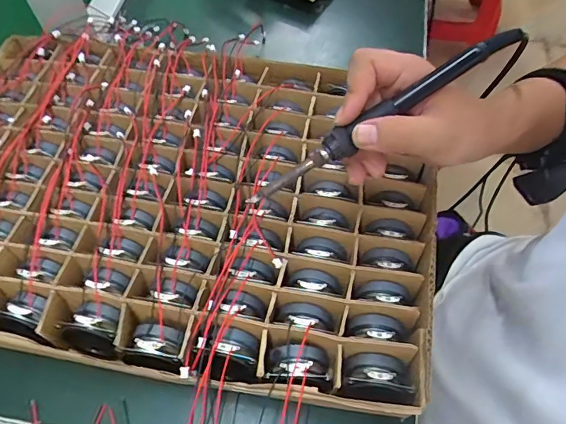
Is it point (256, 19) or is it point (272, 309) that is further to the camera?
point (256, 19)

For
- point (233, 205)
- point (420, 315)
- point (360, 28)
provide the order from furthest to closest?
1. point (360, 28)
2. point (233, 205)
3. point (420, 315)

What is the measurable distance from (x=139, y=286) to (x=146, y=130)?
6.31 inches

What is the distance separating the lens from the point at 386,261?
1.211ft

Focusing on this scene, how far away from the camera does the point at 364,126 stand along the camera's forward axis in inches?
11.86

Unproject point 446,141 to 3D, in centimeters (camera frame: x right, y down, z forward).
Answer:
(10.6, -4.6, 29.8)

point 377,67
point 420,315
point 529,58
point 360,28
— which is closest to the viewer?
point 377,67

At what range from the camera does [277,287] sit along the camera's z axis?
0.35m

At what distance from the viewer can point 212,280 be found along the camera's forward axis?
354 millimetres

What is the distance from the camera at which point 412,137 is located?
0.30 metres

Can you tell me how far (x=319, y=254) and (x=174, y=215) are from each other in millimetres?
127

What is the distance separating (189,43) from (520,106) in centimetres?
34.2

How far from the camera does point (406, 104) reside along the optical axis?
0.31m

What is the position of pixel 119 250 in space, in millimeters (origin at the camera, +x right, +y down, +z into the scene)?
(-135, 31, 377)

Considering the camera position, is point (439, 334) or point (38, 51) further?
point (38, 51)

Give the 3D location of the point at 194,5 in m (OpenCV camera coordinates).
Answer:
(-0.125, -0.292, 0.647)

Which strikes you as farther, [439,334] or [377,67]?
[439,334]

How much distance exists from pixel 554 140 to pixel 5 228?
467mm

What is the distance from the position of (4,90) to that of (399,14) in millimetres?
531

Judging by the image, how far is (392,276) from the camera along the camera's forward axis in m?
0.36

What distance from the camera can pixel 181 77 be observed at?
47.5 centimetres

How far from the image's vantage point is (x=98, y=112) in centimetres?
44.9

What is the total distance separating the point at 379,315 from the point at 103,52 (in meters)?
0.40
